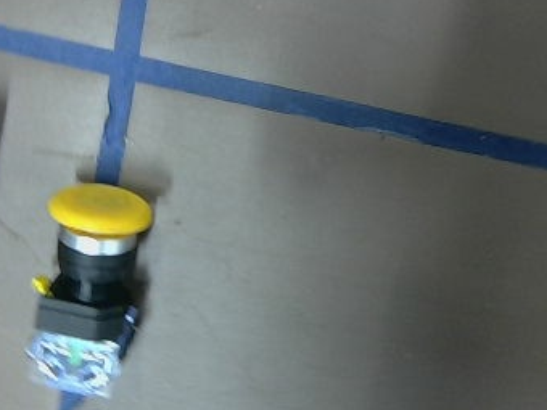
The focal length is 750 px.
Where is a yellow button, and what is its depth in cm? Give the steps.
Position in the image: (94, 209)
Edges: (49, 209), (150, 209)
Size in pixels = 150 − 49 = 101 px
Real size ≈ 3.7 cm
Distance = focal length × real size ÷ size in pixels = 750 × 3.7 ÷ 101 = 27.5 cm
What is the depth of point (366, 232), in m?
0.302
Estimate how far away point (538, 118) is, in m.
0.289
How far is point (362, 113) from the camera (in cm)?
29.2
